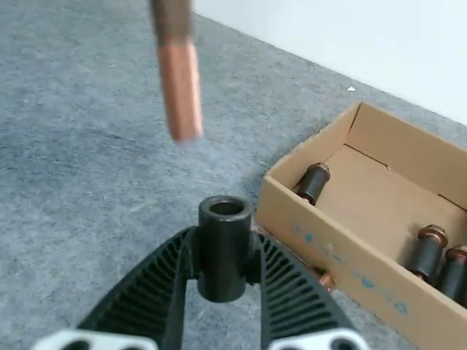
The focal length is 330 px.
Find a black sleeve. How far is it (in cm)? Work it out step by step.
Location: (225, 244)
Opposite edges: (225, 195), (225, 302)
Apparent size = 302 − 195 = 107 px
True size ≈ 3.8 cm
Depth = focal length × true size ÷ apparent size = 330 × 3.8 ÷ 107 = 11.7 cm
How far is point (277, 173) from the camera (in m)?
0.245
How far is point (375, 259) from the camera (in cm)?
19.5
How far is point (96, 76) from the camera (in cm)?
39.5
